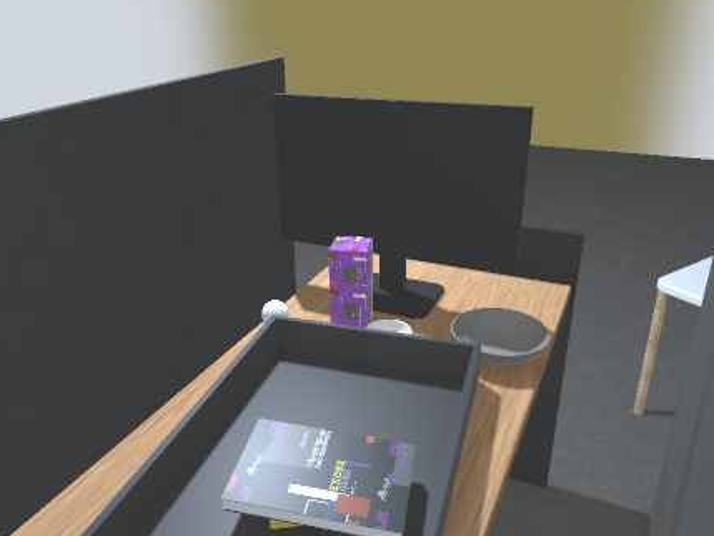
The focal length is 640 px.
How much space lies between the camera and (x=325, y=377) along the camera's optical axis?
1178 mm

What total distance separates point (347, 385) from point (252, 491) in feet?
1.152

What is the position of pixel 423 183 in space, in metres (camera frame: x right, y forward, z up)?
(0.137, 1.340, 0.174)

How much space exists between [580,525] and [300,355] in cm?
92.4

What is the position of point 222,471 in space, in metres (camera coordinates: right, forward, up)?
(-0.201, 0.951, -0.305)

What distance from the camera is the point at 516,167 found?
125.1cm

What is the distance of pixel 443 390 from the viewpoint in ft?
3.739

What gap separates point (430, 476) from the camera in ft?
3.094

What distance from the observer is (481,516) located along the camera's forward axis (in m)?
0.878

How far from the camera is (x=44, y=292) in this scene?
1.049m

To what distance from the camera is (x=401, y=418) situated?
3.500 feet

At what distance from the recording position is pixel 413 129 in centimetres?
130.2

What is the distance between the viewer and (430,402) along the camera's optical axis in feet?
3.637

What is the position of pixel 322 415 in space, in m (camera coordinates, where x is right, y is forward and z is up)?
(-0.059, 1.075, -0.247)

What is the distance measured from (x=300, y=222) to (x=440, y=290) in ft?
1.180

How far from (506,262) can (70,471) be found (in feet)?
3.081
